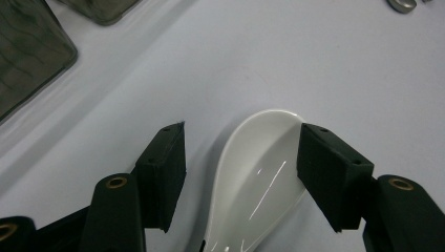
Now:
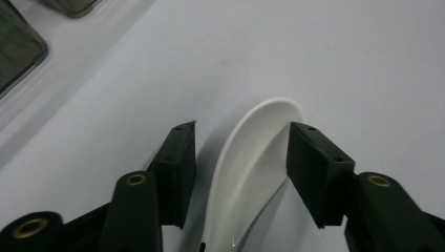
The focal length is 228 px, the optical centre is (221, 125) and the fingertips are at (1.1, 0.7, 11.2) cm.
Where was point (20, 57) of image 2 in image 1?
[51, 61]
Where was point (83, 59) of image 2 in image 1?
[111, 66]
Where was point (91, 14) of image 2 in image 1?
[120, 22]
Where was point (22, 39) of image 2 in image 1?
[54, 43]
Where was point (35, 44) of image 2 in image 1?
[66, 49]
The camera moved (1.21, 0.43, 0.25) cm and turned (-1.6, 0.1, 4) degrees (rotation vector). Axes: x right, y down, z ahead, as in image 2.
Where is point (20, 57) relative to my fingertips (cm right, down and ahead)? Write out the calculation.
In image 1: (51, 61)
Lens distortion: small
With the camera's turn undone = (51, 61) rotated by (1.6, -0.1, -4) degrees = (45, 66)
Disparity in x = 45 - 20 = 25 px
Pixels from centre = 45 - 221 = -176 px
Depth = (focal length * move right - pixels from centre * move ahead) / disparity = (228 * 1.21 - (-176) * 0.25) / 25 = (275.88 - (-44)) / 25 = 319.88 / 25 = 12.8 cm
Right of the camera = (x - centre x) * depth / focal length = (20 - 221) * 12.8 / 228 = -11.3 cm
Down from the camera = (y - centre y) * depth / focal length = (57 - 125) * 12.8 / 228 = -3.8 cm
From the fingertips = (right, down, depth) - fingertips = (-11.3, -3.8, 12.8) - (1.1, 0.7, 11.2) = (-12.4, -4.5, 1.6) cm
Between the fingers? no
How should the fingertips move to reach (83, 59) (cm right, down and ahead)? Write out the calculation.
In image 1: (111, 66)
Lens distortion: small
With the camera's turn undone = (111, 66) rotated by (1.6, -0.1, -4) degrees = (106, 67)
Disparity in x = 106 - 83 = 23 px
Pixels from centre = 106 - 221 = -115 px
Depth = (focal length * move right - pixels from centre * move ahead) / disparity = (228 * 1.21 - (-115) * 0.25) / 23 = (275.88 - (-28.75)) / 23 = 304.63 / 23 = 13.2 cm
Right of the camera = (x - centre x) * depth / focal length = (83 - 221) * 13.2 / 228 = -8.0 cm
Down from the camera = (y - centre y) * depth / focal length = (59 - 125) * 13.2 / 228 = -3.8 cm
From the fingertips = (right, down, depth) - fingertips = (-8.0, -3.8, 13.2) - (1.1, 0.7, 11.2) = (-9.1, -4.5, 2.0) cm
Between the fingers? no
